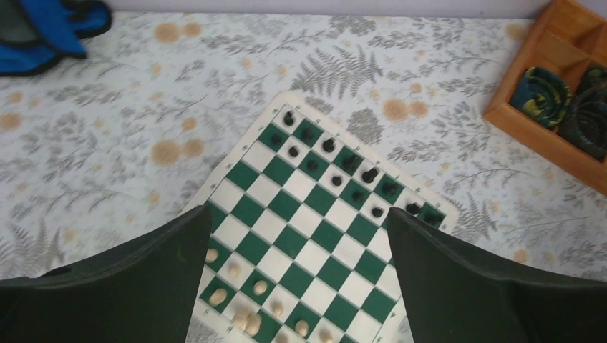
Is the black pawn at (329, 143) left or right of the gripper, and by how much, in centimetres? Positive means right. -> +3.8
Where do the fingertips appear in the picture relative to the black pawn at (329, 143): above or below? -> below
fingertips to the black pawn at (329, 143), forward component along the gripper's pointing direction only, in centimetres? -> 25.2
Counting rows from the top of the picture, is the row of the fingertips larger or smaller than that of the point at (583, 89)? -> larger
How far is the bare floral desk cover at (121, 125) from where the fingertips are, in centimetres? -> 41.1
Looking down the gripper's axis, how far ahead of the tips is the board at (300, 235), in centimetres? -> 13.0
